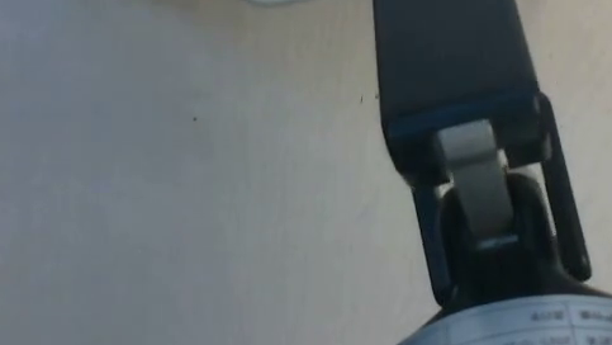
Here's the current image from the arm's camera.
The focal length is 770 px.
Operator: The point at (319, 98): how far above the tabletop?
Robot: About 0.0 cm
